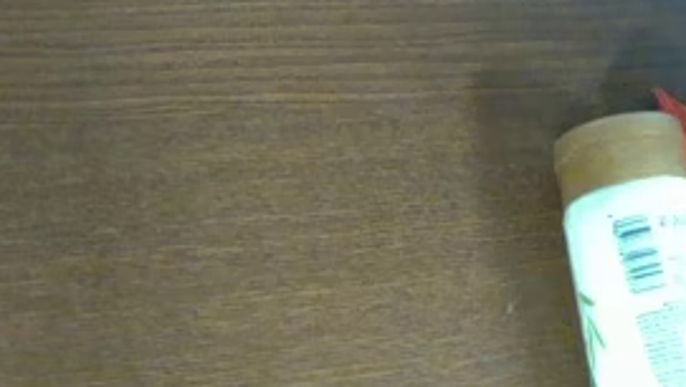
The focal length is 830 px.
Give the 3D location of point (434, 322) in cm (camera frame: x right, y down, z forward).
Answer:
(3.4, 4.8, 31.3)

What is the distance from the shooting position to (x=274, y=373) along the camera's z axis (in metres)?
0.300

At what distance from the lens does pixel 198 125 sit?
32.5 cm

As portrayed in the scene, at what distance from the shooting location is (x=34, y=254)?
11.90 inches

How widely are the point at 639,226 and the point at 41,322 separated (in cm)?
21.4

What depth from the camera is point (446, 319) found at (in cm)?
31.4

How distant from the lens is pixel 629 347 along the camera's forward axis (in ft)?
0.929

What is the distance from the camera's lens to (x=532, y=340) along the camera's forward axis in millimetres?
315

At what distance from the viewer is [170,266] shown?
12.09 inches

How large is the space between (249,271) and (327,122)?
0.068 meters

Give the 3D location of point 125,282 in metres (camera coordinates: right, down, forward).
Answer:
(-0.080, 0.032, 0.303)

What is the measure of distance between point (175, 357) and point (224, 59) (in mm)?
120

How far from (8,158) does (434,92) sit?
0.171 m

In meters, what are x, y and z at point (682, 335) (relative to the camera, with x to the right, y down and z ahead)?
(0.112, 0.046, 0.277)

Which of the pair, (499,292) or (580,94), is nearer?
(499,292)

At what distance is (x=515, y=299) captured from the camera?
31.9cm

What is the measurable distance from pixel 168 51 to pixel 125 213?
7.0 cm

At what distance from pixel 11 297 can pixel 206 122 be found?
0.318ft

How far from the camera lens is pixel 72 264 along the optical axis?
0.303 m
